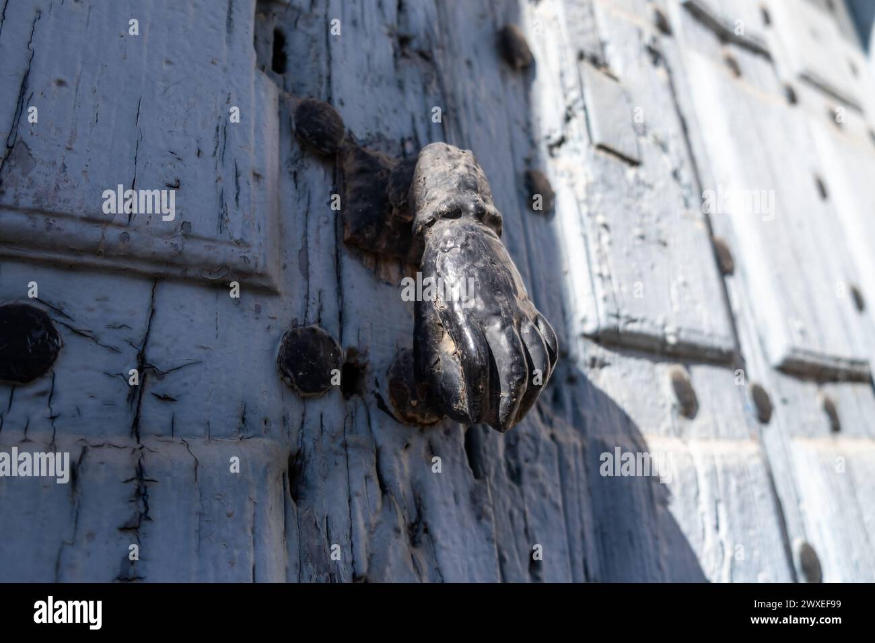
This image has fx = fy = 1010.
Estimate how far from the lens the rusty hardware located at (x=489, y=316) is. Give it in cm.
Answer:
39.8
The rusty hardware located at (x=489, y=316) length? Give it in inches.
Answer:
4.7
